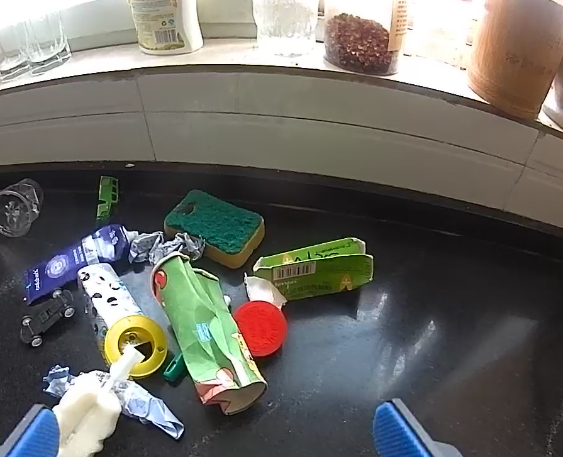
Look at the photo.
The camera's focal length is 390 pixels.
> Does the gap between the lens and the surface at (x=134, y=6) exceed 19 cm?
yes
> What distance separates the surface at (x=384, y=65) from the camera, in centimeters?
Estimated at 35.5 cm.
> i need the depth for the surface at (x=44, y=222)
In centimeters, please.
Depth: 44.9 cm.
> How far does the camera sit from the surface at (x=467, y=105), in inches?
Roughly 14.0 in from the viewpoint.
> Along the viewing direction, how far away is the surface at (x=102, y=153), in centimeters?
Looks like 46.2 cm.
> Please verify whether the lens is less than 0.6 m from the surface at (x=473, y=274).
yes
